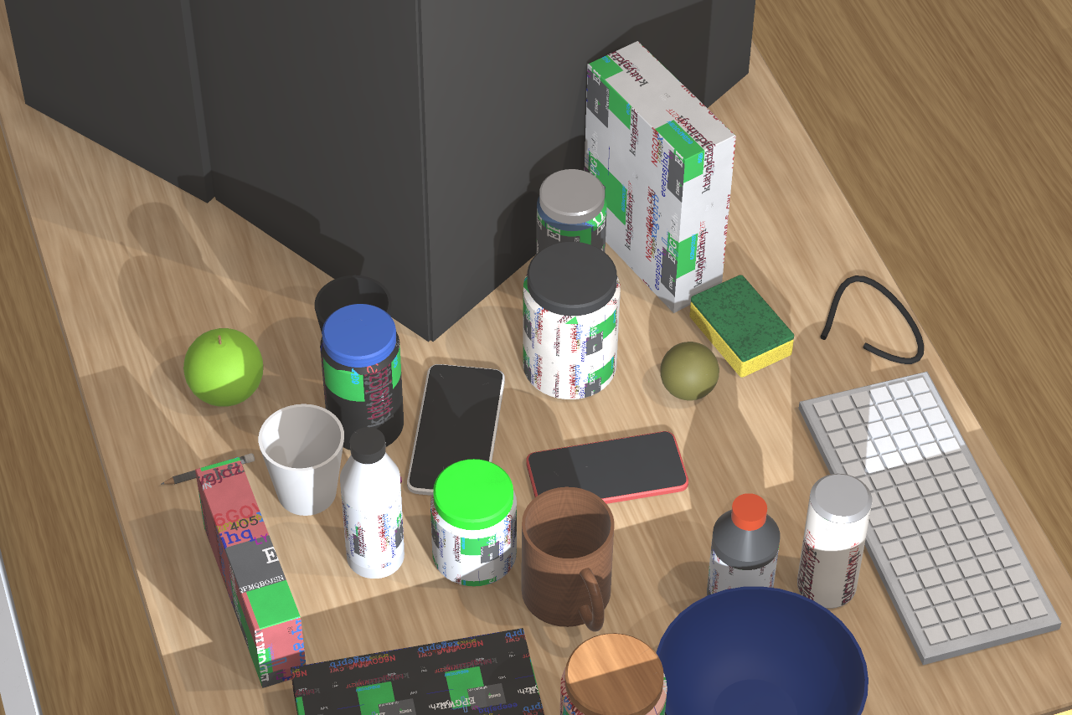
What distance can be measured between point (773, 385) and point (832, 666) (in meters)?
0.340

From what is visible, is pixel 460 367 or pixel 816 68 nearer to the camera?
pixel 460 367

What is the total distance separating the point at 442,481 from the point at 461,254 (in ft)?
0.916

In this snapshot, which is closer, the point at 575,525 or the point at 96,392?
the point at 575,525

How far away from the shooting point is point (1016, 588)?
220.9cm

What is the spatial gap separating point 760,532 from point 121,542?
49.83 inches

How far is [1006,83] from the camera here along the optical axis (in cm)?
373.4

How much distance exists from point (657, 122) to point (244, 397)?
0.461 m

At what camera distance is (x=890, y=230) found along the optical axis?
3535 millimetres

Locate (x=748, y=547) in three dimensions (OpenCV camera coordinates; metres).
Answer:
(0.181, 0.163, 2.134)

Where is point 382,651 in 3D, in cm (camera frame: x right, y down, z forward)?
(-13.1, 25.1, 213.4)

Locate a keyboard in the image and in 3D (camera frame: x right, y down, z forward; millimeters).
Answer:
[930,519], at (356, 146, 2257)

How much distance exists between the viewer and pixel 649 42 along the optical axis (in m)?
2.444

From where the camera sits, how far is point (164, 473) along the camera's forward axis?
230.6 cm

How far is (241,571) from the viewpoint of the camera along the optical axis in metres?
2.126

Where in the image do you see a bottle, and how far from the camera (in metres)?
(372, 506), 2.150 metres

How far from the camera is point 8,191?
140.65 inches

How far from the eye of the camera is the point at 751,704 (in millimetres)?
2143

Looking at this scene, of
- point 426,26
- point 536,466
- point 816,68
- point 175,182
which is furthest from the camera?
point 816,68
